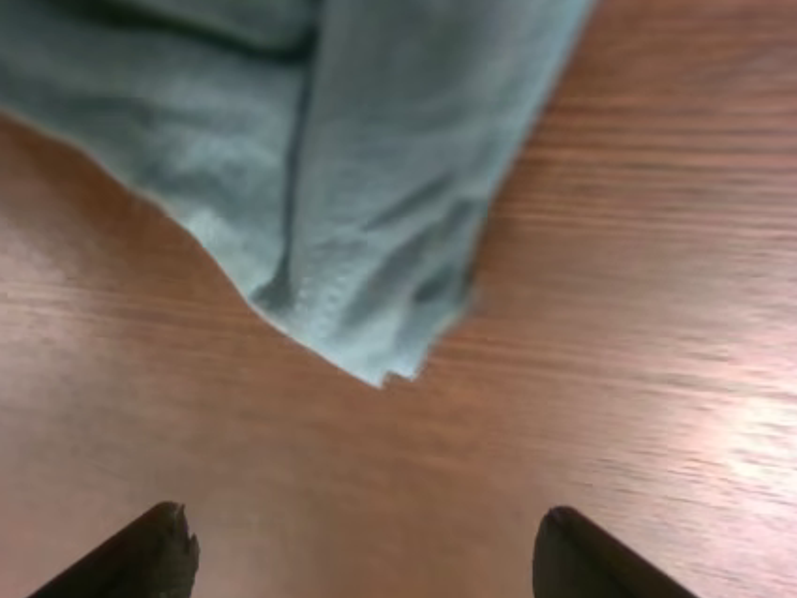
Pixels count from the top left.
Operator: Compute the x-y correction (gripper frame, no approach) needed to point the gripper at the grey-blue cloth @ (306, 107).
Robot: Move the gripper 1.1 centimetres left and 5.9 centimetres up.
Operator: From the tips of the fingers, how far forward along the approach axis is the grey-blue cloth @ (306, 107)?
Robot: 4.9 centimetres from the fingertips.
